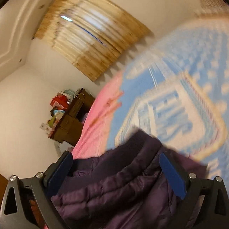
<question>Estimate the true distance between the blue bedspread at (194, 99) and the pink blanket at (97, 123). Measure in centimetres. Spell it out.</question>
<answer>fifty centimetres</answer>
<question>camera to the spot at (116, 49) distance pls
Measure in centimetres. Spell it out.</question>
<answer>one hundred forty-eight centimetres</answer>
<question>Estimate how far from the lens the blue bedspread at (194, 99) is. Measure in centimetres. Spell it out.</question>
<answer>twenty-one centimetres</answer>
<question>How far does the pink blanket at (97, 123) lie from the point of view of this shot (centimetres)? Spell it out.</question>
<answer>sixty-one centimetres</answer>
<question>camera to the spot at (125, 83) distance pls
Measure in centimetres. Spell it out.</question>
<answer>sixty-eight centimetres</answer>
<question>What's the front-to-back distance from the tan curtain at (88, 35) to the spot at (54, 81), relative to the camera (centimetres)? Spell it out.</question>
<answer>sixty-six centimetres</answer>
